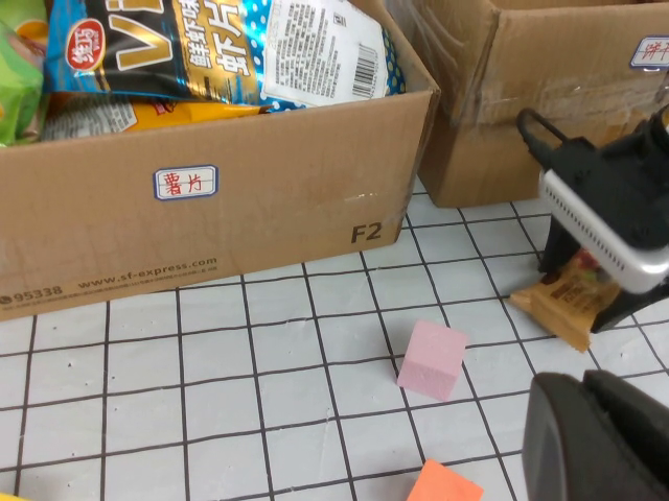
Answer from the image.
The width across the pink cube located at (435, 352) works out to 3.5 cm.
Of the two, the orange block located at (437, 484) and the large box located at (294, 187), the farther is the large box.
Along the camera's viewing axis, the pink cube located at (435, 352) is 40.0 cm out.
